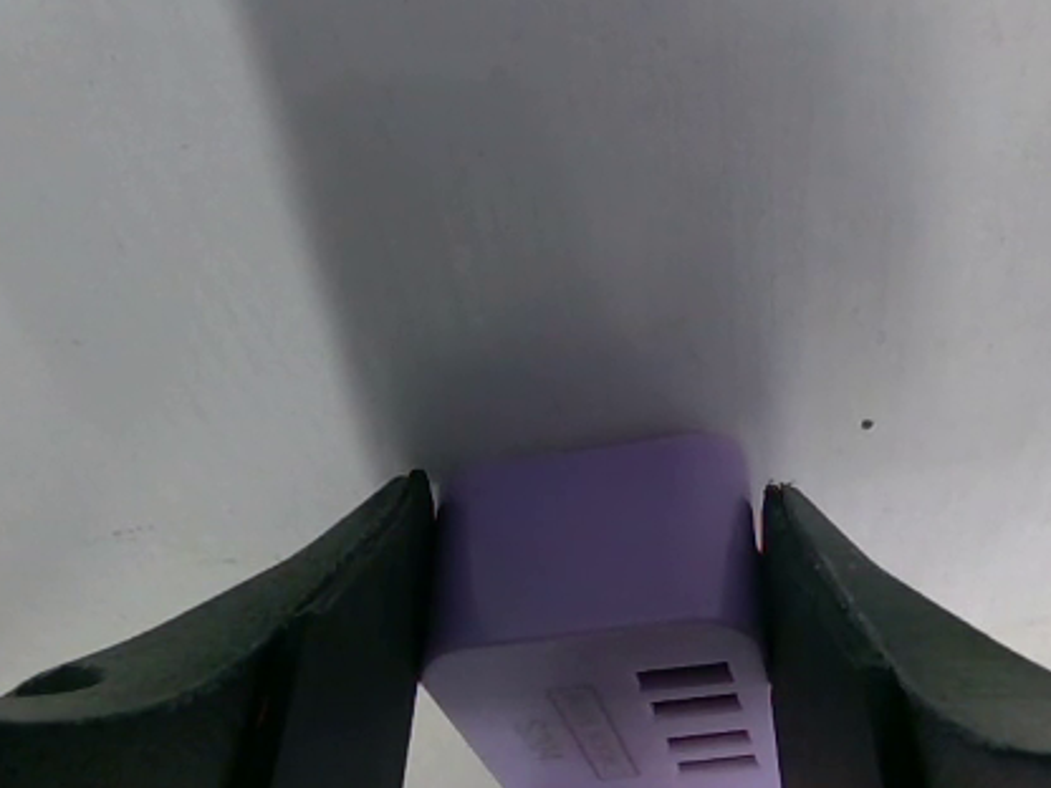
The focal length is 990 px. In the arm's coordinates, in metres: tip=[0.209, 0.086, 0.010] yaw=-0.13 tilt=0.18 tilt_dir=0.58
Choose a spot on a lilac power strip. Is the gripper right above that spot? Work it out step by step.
Lilac power strip: at (592, 668)
Spot straight below the gripper: (603, 502)
Offset right in the picture ~ -0.004 m
Offset up in the picture ~ -0.003 m
Picture right, in the arm's axes = (cos(yaw), sin(yaw)) = (cos(-0.13), sin(-0.13)) = (0.992, -0.130)
Picture up, in the arm's axes = (-sin(yaw), cos(yaw)) = (0.130, 0.992)
Move = offset right * picture right + offset up * picture up = -0.004 * (0.992, -0.130) + (-0.003) * (0.130, 0.992) = (-0.004, -0.002) m
Target = tip + move = (0.209, 0.086) + (-0.004, -0.002) = (0.205, 0.084) m
Distance to move = sqrt((-0.004)**2 + (-0.002)**2) = 0.004 m
Lined up (within 0.02 m)? 0.004 < 0.02, so yes
